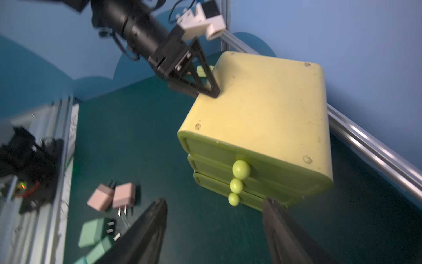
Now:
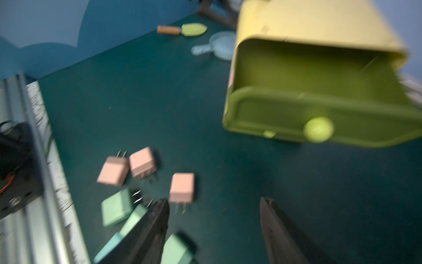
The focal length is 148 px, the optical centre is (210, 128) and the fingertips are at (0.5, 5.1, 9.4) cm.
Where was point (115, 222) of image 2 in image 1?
[87, 245]
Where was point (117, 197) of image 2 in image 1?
[94, 223]
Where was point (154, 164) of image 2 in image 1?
[130, 200]
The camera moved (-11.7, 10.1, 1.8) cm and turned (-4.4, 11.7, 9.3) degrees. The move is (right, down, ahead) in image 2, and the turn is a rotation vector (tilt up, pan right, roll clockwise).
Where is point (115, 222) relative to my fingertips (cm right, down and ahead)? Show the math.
Match in image 1: (87, 245)
Lens distortion: small
Corrected for the turn = (87, 245) rotated by (4.4, -11.7, -9.3) degrees = (61, 271)
Parallax in x = 61 - 115 = -54 px
Pixels from centre = 61 - 210 = -149 px
Depth = (focal length * move right - pixels from centre * move ahead) / parallax = (148 * (-11.7) - (-149) * 1.8) / (-54) = (-1731.6 - (-268.2)) / (-54) = -1463.4 / (-54) = 27.1 cm
Right of the camera ≈ -17.4 cm
Down from the camera ≈ 16.2 cm
Offset = (right, down, depth) - fingertips = (-17.4, 16.2, 27.1) - (0.5, 5.1, 9.4) = (-17.9, 11.1, 17.7) cm
If I closed now, would that point be between the fingertips? no
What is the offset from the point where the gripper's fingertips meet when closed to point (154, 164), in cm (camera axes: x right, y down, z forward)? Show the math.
Match in image 1: (130, 200)
Lens distortion: small
Corrected for the turn = (130, 200) rotated by (4.4, -11.7, -9.3) degrees = (104, 210)
Parallax in x = 104 - 154 = -50 px
Pixels from centre = 104 - 210 = -106 px
Depth = (focal length * move right - pixels from centre * move ahead) / parallax = (148 * (-11.7) - (-106) * 1.8) / (-50) = (-1731.6 - (-190.8)) / (-50) = -1540.8 / (-50) = 30.8 cm
Right of the camera ≈ -11.7 cm
Down from the camera ≈ 7.0 cm
Offset = (right, down, depth) - fingertips = (-11.7, 7.0, 30.8) - (0.5, 5.1, 9.4) = (-12.2, 1.9, 21.4) cm
If I closed now, would that point be between the fingertips? no
